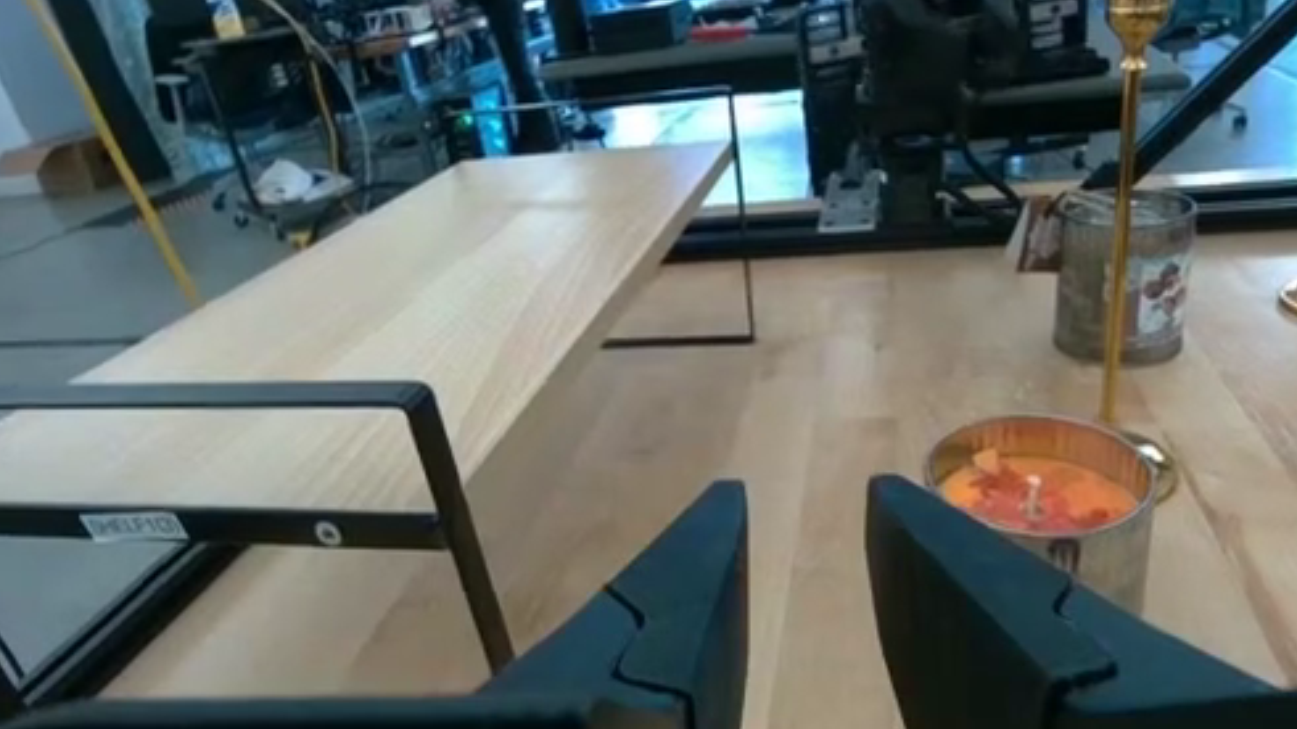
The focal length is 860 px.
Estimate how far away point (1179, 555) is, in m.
0.37
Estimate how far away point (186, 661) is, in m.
0.39
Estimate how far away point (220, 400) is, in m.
0.21
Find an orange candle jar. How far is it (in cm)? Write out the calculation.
Position in the image: (1044, 476)
Endpoints: (967, 429), (1150, 539)
Size in the image = sqrt((1150 - 967)**2 + (539 - 429)**2) = 214 px
Actual size ~ 7.4 cm
Depth = focal length * actual size / size in the image = 860 * 7.4 / 214 = 29.7 cm
